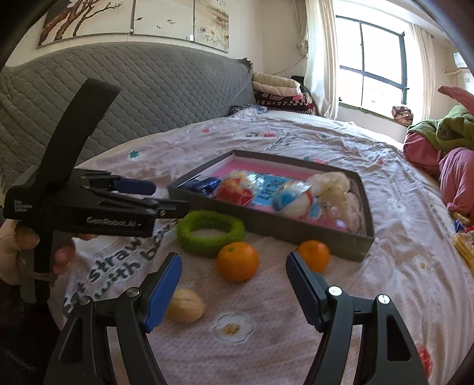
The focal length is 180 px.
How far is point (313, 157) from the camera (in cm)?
47.4
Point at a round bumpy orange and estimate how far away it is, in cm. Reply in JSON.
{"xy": [237, 261], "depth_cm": 15.7}
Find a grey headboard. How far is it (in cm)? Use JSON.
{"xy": [171, 86], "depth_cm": 81.0}
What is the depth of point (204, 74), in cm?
100.3
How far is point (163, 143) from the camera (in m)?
0.578
